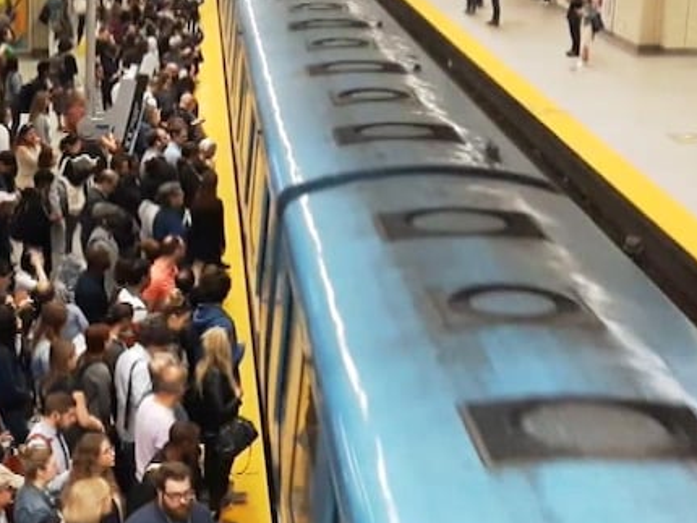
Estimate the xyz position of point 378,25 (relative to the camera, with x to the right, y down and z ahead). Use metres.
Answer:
(0.26, -2.10, 15.05)

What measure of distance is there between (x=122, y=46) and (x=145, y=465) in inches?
585

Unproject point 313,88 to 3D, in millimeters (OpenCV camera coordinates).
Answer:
(-243, -1186, 11506)

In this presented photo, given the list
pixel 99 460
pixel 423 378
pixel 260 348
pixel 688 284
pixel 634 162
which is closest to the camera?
pixel 423 378

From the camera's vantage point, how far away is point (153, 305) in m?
9.75

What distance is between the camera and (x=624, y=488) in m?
4.74

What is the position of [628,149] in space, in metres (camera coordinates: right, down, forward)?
(3.42, -1.37, 21.00)

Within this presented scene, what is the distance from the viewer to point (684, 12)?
3077 centimetres

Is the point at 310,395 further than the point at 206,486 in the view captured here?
No

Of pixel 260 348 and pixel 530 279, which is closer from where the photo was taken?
pixel 530 279

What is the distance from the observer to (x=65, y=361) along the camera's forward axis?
8.49m

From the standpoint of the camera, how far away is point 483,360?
18.9 feet

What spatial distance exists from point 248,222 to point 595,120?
10.1m

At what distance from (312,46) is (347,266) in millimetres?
6426

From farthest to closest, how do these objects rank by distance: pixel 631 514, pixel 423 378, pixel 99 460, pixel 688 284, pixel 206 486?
pixel 688 284 > pixel 206 486 > pixel 99 460 > pixel 423 378 > pixel 631 514

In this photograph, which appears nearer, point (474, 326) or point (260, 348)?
point (474, 326)

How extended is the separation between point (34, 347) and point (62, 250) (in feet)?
13.8

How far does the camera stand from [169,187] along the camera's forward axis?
1136 centimetres

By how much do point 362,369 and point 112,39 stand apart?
19.6 metres

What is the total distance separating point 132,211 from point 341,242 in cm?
511

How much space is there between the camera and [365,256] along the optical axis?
718 centimetres

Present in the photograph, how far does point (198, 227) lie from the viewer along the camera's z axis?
11.8 metres

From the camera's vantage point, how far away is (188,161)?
13057mm
